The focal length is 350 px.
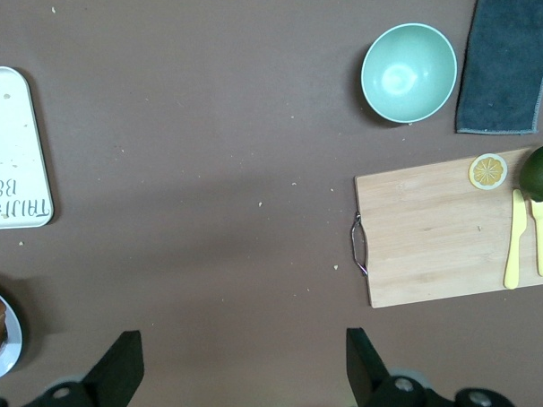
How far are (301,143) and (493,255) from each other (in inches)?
14.79

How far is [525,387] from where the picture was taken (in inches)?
25.08

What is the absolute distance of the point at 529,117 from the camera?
1.791ft

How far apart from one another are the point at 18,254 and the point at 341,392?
2.156 ft

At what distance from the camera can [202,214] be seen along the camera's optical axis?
0.596 m

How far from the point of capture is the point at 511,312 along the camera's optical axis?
0.610 m

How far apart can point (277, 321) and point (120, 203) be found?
0.350 metres

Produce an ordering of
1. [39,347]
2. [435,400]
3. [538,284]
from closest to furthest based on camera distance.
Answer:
[435,400] < [538,284] < [39,347]

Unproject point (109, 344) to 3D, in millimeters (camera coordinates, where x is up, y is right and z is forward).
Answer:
(-271, -310, 654)

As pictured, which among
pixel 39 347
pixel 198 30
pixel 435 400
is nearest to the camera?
pixel 435 400

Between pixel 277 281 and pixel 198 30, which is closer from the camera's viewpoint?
pixel 198 30

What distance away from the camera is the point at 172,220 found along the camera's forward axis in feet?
1.968

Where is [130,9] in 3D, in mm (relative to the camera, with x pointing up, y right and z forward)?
(300, -218, 534)

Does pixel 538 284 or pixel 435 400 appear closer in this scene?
pixel 435 400

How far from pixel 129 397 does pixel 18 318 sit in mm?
683

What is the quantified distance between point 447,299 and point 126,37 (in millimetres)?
694

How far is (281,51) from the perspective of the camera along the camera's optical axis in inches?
21.25

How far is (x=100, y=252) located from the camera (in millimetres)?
616

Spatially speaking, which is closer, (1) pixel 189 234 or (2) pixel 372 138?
(2) pixel 372 138

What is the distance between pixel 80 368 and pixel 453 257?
728 millimetres

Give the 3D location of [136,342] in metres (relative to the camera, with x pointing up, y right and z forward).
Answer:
(-0.058, -0.056, 0.142)

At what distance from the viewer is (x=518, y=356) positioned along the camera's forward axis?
626 mm

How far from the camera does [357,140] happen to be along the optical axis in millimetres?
564
